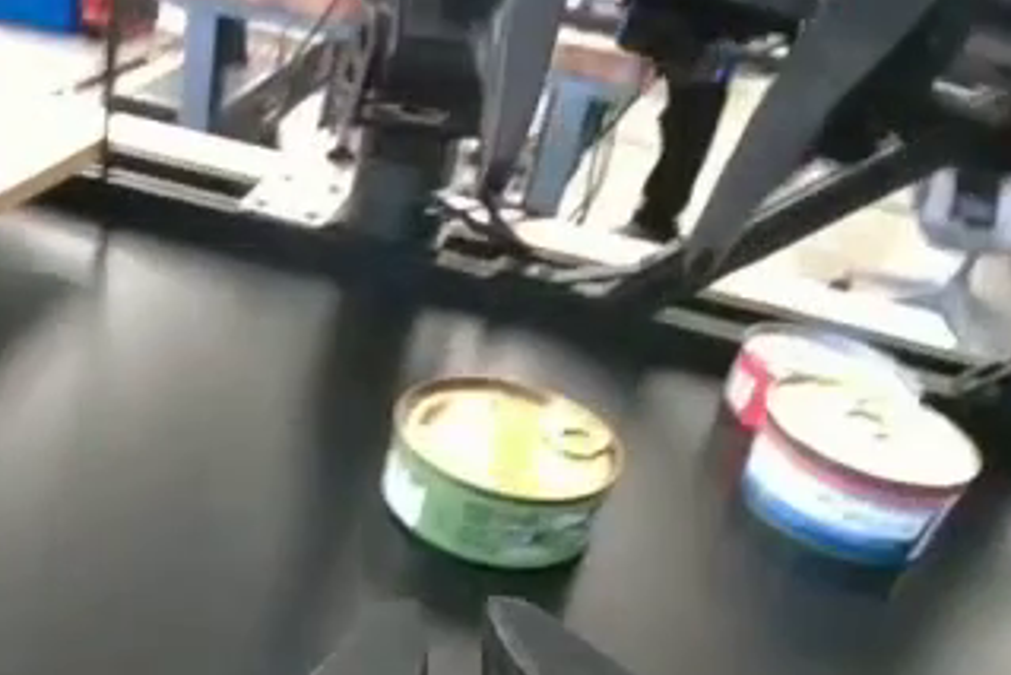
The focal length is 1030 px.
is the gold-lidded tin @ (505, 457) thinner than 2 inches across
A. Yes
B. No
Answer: B
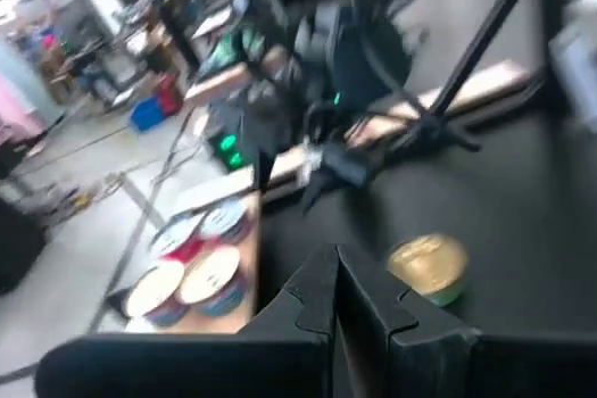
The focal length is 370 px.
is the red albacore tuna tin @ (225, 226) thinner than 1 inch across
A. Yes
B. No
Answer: B
